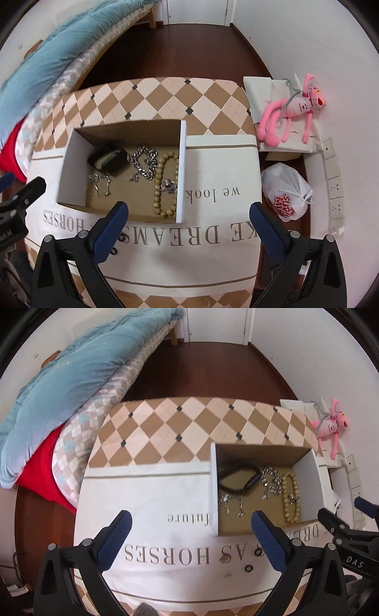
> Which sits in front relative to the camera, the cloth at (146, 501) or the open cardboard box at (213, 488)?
The open cardboard box
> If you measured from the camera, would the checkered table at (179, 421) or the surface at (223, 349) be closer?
The checkered table at (179, 421)
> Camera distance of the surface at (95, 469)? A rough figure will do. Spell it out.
Twenty-seven centimetres
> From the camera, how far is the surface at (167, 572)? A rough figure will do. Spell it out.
Nineteen centimetres
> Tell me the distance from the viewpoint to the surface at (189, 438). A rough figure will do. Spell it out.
Twenty-eight centimetres
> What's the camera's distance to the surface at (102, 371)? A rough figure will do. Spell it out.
Thirty-two centimetres
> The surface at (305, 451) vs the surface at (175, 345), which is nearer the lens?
The surface at (305, 451)
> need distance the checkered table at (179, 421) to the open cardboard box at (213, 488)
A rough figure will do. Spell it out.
Nineteen centimetres
